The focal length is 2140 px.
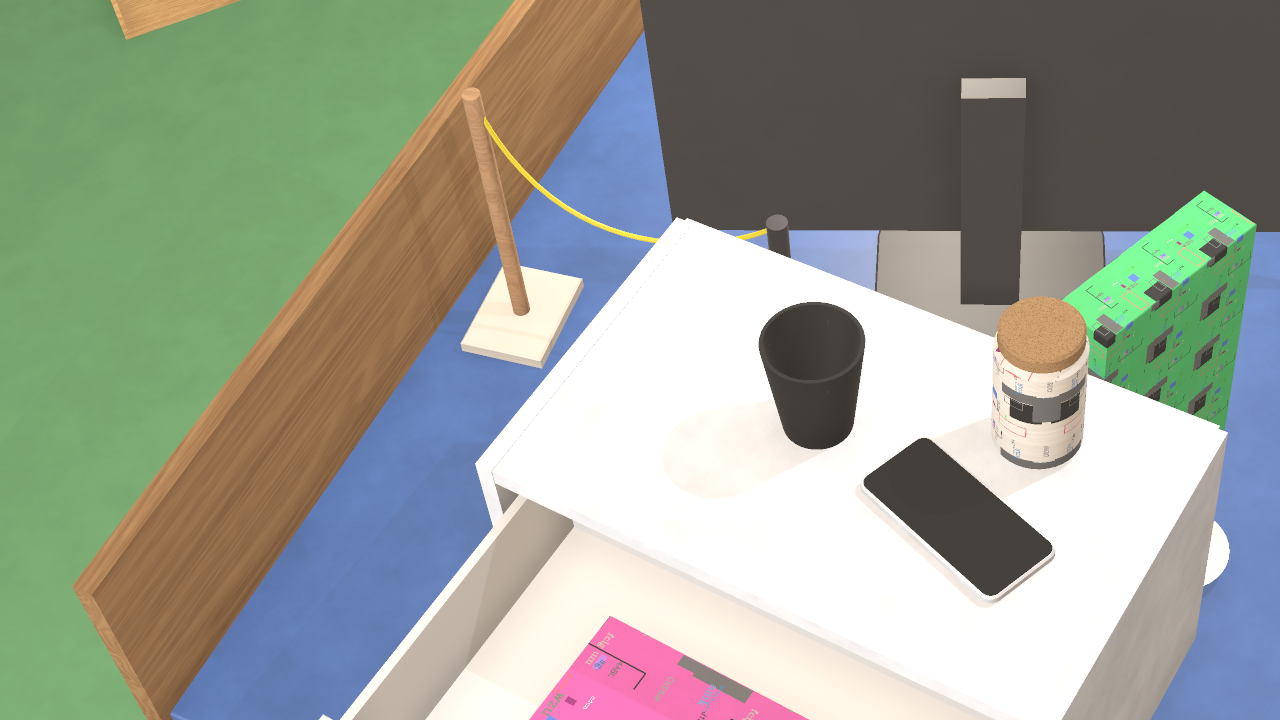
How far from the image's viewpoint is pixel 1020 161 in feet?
6.207

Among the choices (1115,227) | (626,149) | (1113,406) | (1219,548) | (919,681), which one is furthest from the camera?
(626,149)

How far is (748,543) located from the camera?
1.566 m

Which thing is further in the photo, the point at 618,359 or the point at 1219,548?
the point at 1219,548

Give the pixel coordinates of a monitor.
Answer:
[967,129]

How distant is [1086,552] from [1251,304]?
0.587m

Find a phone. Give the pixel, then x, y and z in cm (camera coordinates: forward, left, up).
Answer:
[958, 519], at (154.9, -23.1, -11.6)

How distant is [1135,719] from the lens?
1.691m

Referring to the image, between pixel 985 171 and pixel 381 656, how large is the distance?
686 mm

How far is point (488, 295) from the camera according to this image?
211.7 cm

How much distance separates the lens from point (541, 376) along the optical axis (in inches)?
81.17

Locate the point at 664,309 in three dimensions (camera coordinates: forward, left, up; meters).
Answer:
(1.721, -0.020, 0.041)

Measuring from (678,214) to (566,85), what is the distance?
269mm

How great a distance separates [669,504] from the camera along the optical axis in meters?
1.597

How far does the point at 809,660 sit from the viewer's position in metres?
1.648

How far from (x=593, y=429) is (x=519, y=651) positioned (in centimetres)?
18.8

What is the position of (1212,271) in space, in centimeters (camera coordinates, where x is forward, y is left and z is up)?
(168.5, -45.1, 7.0)

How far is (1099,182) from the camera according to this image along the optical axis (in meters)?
1.938

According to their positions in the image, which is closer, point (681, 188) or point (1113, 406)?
point (1113, 406)
